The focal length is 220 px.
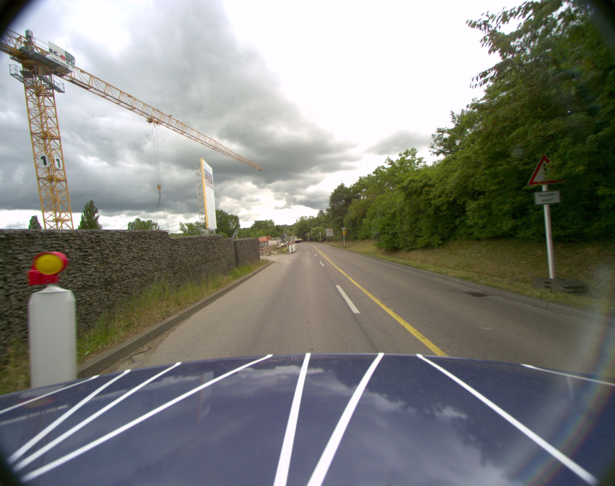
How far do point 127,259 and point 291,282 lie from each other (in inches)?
223

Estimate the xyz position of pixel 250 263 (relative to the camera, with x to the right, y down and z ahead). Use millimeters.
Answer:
(-3834, 1172, 14313)

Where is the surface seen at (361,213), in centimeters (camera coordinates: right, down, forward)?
(636, -388, 2612)

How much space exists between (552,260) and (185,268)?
35.8 feet

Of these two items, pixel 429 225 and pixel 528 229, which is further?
pixel 429 225

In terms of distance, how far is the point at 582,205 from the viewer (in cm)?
547

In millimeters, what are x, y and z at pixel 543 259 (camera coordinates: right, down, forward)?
(7047, 432, 6480)

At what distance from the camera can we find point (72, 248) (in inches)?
140

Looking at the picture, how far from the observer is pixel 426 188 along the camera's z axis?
10387 mm

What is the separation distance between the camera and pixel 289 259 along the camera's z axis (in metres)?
21.6

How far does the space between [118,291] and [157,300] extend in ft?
2.47

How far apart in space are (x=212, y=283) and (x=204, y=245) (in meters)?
1.57

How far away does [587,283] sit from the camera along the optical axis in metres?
5.11

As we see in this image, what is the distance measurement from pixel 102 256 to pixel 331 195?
117 ft

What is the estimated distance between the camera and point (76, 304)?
353 cm

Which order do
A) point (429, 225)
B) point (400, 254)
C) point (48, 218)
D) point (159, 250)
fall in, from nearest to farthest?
point (159, 250) < point (429, 225) < point (400, 254) < point (48, 218)

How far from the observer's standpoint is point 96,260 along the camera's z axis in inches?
155

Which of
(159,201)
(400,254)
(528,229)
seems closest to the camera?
(528,229)

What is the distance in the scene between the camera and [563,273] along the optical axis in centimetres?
571

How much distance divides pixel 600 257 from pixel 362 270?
7.55 meters

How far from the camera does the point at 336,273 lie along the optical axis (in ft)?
36.4

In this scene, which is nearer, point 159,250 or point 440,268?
point 159,250

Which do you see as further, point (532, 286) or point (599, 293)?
point (532, 286)
